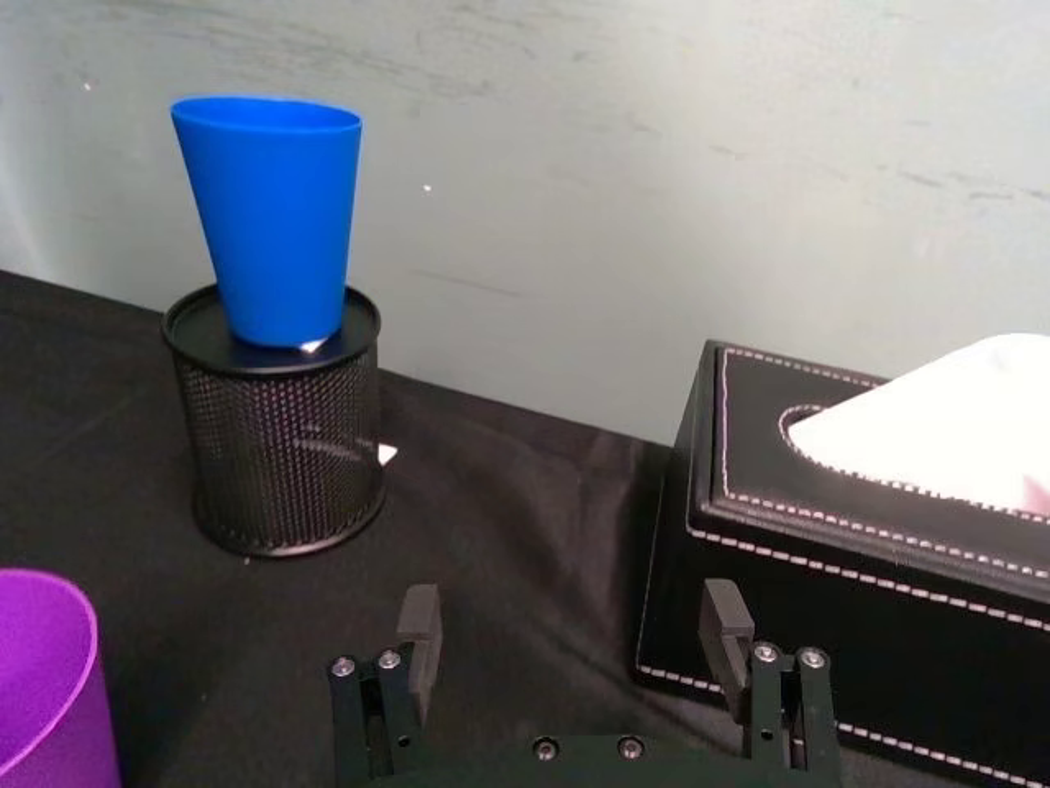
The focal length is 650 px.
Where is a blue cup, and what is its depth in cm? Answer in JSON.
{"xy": [271, 163], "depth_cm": 20.5}
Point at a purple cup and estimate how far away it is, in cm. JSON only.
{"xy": [56, 731], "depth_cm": 13.5}
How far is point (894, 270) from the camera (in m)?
0.543
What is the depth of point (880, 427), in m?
0.232
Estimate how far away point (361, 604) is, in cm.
26.6
